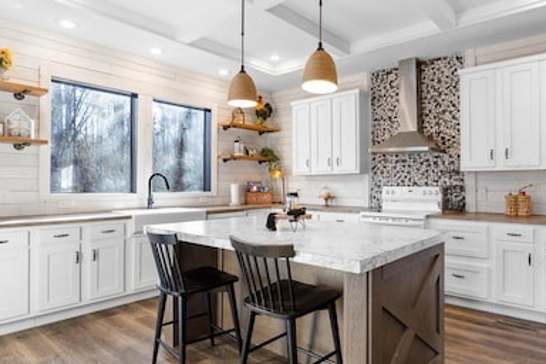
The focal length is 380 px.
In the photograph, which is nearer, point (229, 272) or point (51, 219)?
point (229, 272)

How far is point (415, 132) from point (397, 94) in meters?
0.74

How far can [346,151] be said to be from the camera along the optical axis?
199 inches

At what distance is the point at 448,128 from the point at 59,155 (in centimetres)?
432

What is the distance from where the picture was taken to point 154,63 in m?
4.97

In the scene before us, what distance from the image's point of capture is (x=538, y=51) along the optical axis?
146 inches

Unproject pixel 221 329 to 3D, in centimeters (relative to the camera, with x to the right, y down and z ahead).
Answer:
(-37, 112, 294)

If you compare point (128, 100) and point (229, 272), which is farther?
point (128, 100)

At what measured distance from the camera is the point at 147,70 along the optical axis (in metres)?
4.90

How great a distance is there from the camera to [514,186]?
3861mm

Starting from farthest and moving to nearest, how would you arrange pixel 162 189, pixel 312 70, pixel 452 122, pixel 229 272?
1. pixel 162 189
2. pixel 452 122
3. pixel 229 272
4. pixel 312 70

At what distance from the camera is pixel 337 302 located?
2.32 m

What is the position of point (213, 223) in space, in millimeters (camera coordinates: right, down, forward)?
(-447, 335, 3103)

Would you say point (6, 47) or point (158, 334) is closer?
point (158, 334)

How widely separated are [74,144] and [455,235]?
13.6ft

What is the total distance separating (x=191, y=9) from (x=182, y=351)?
3050mm

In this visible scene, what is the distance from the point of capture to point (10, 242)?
3390 millimetres

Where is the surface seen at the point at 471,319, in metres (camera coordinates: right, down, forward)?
(1.84, 1.27, 3.33)

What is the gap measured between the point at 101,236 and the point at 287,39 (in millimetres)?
2833

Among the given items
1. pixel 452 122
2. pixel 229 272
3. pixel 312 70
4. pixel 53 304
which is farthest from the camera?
pixel 452 122

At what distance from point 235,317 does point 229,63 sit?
10.8ft

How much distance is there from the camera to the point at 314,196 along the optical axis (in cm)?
580

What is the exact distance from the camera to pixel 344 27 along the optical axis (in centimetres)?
413
